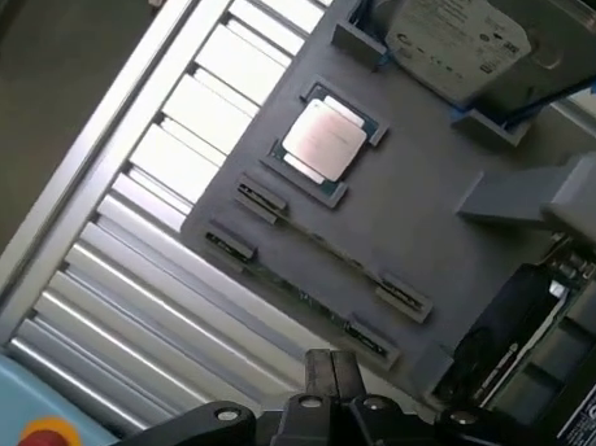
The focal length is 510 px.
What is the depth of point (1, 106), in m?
1.185
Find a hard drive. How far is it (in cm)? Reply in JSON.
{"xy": [505, 22], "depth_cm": 21.2}
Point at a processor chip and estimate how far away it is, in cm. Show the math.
Location: (323, 139)
Endpoints: (295, 123), (351, 160)
Size in the image = sqrt((351 - 295)^2 + (160 - 123)^2) = 67 px
Actual size ≈ 4.2 cm
Distance = focal length * actual size / size in the image = 510 * 4.2 / 67 = 32.0 cm
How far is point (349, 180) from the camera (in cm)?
33.2
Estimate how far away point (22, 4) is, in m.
1.172
